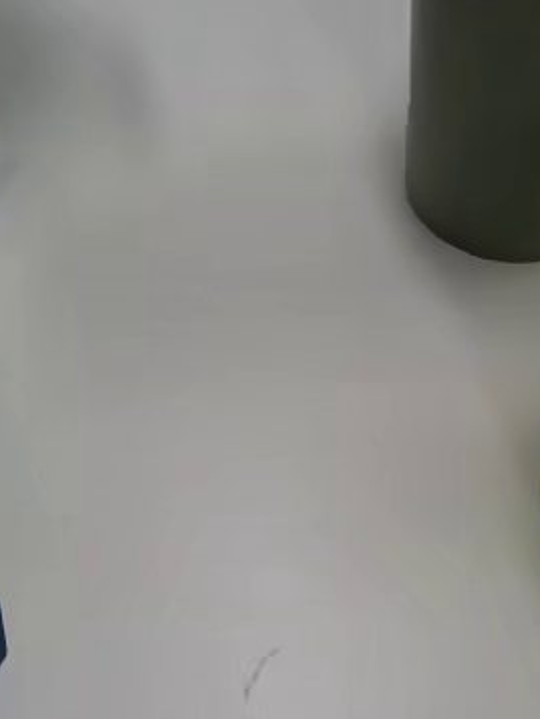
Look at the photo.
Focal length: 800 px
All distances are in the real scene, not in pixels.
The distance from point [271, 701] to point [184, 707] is 4.5 centimetres.
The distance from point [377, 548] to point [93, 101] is 44.5 centimetres.
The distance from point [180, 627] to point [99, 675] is 4.9 centimetres.
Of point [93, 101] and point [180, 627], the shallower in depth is point [180, 627].
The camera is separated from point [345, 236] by 60.2 centimetres.
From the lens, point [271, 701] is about 41.2 centimetres away.
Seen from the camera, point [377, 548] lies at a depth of 46.3 centimetres.
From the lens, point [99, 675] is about 41.4 centimetres away.
